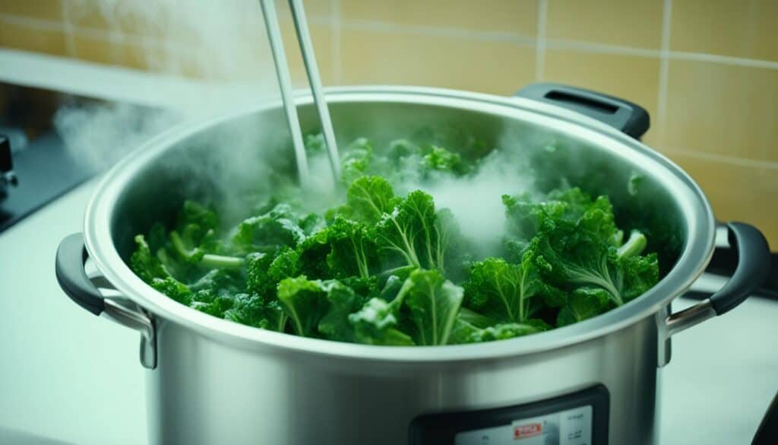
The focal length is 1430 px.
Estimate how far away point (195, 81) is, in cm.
105.7
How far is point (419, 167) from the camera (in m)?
0.76
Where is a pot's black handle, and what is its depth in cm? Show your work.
Location: (592, 106)
Endpoints: (523, 87), (649, 123)
Size in the image = √((649 − 523)² + (123 − 87)²) = 131 px
True size ≈ 7.3 cm
Distance from the camera = focal length × true size / size in the image = 1430 × 7.3 / 131 = 79.7 cm
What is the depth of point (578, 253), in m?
0.66
